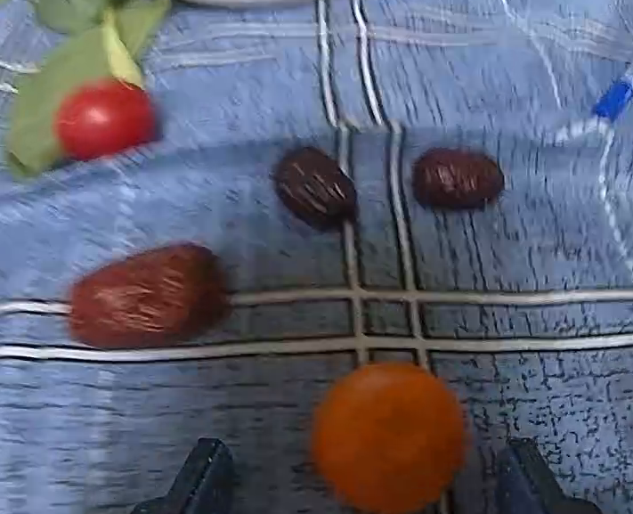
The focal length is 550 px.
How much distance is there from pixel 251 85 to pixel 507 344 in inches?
4.97

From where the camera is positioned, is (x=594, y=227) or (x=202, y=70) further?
(x=202, y=70)

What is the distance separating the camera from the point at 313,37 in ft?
0.682

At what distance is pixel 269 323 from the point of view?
0.475 ft

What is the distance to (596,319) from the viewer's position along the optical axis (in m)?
0.143

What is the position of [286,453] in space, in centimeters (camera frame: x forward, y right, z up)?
(12.7, -0.8, -4.7)

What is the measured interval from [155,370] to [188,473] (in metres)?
0.046

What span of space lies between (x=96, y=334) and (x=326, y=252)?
67 mm

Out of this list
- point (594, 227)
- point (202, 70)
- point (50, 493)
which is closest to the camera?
point (50, 493)

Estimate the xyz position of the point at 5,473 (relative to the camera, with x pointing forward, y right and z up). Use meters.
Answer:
(0.123, -0.086, -0.056)

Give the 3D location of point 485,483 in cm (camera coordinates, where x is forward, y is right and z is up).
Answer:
(12.1, 4.1, -5.5)

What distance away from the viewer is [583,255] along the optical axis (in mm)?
154

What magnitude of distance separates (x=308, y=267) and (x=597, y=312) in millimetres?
85

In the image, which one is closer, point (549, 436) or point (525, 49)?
point (549, 436)

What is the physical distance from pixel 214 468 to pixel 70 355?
63 millimetres

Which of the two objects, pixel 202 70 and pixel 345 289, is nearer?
pixel 345 289

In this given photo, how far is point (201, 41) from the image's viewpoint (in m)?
0.210

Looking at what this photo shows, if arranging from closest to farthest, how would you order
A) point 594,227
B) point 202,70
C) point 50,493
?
point 50,493 → point 594,227 → point 202,70

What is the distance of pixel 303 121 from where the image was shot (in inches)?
7.17

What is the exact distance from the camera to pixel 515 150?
168mm

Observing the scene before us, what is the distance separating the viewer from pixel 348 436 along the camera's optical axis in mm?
107

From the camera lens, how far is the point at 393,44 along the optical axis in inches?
8.09

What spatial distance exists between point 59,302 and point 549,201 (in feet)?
0.510
